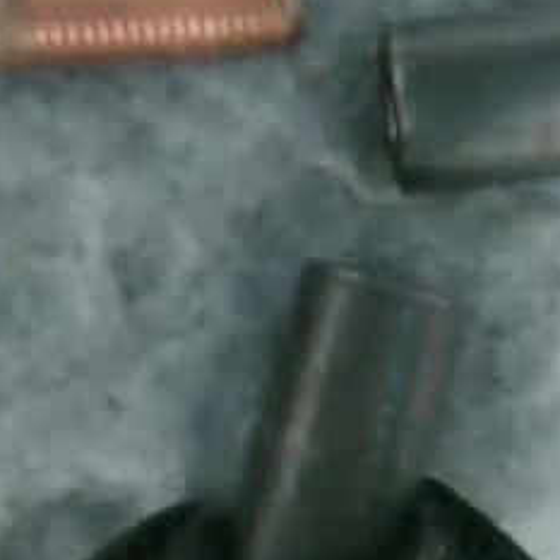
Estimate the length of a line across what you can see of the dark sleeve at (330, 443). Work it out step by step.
Real span ≈ 1.8 cm
Endpoints: (258, 422), (421, 471)
Span in the image = √((421 - 258)² + (471 - 422)²) = 170 px
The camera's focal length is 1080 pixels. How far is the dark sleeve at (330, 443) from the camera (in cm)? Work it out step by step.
Distance = focal length × real span / span in the image = 1080 × 1.8 / 170 = 11.4 cm
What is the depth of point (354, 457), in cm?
10.8
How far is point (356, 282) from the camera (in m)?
0.109
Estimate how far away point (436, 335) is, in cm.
11.0
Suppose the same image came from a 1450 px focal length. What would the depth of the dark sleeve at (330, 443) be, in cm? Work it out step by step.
Distance = focal length × real span / span in the image = 1450 × 1.8 / 170 = 15.4 cm
